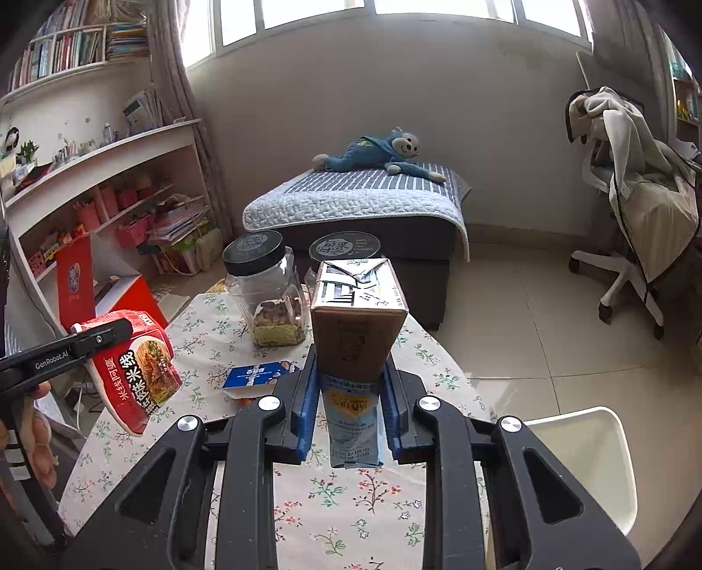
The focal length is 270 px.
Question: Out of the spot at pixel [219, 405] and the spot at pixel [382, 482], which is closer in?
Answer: The spot at pixel [382, 482]

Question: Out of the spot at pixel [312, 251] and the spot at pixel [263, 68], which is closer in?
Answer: The spot at pixel [312, 251]

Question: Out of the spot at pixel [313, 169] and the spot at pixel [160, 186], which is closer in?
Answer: The spot at pixel [313, 169]

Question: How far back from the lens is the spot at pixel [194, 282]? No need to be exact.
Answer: Approximately 1155 mm

